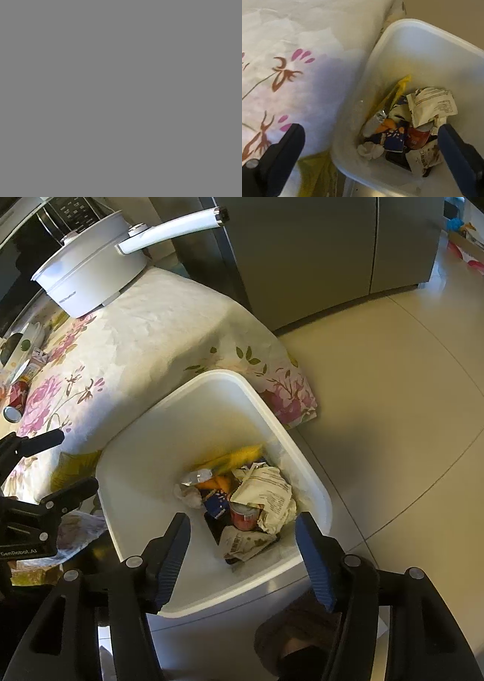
Query: How far from the camera would you say the point at (x=305, y=107) is?
Result: 0.142 metres
Query: how far away is the floral cloth at (x=277, y=17) from the camera in this shot
Result: 0.182 metres
Query: Work out how far the point at (x=316, y=108) is from the camera's viewpoint.
Result: 0.142 metres
Query: Depth estimate for the point at (x=286, y=39), please.
Result: 0.169 metres
Query: What's the distance to the point at (x=458, y=111) from the camera position?
Result: 0.357 metres
Query: distance from camera to the point at (x=338, y=90)?
Result: 0.148 metres
Query: depth of the point at (x=331, y=90)
Result: 0.147 metres
Query: Let me know the depth of the point at (x=271, y=68).
Result: 0.158 metres
